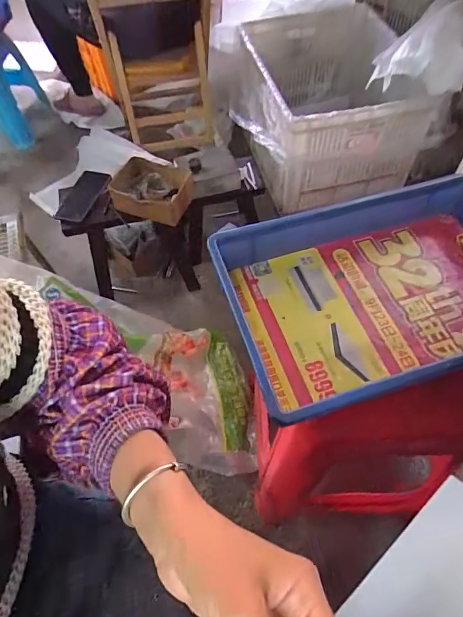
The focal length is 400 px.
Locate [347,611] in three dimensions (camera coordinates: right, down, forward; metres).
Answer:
(0.078, 0.204, 0.263)

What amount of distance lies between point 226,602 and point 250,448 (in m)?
0.716

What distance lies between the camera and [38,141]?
150.6 cm

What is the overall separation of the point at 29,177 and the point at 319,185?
99.9cm

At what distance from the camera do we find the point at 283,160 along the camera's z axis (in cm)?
118.1

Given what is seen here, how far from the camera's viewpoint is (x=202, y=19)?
152.9 centimetres

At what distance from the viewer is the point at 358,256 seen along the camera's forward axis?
2.084 feet

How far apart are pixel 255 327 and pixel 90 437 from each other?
31.6 centimetres

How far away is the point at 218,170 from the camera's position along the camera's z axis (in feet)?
3.486

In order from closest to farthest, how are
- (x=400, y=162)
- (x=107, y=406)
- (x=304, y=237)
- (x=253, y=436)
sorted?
(x=107, y=406), (x=304, y=237), (x=253, y=436), (x=400, y=162)

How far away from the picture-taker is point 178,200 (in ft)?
3.110

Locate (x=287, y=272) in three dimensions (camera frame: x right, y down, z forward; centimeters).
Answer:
(8.5, -5.5, 61.5)

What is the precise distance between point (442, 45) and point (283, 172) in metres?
0.500

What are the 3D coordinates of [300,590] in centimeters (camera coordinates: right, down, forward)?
(3.8, 15.3, 21.3)

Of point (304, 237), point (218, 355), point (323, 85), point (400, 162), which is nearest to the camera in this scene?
point (304, 237)

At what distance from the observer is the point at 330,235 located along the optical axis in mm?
635

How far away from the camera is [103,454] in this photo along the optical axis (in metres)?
0.289

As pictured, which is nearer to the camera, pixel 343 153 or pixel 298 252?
pixel 298 252

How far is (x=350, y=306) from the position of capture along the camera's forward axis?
1.889 feet

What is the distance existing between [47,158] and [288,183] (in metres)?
0.874

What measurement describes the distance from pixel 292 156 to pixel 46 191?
845 millimetres

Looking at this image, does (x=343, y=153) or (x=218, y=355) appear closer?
(x=218, y=355)

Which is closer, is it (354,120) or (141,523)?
(141,523)
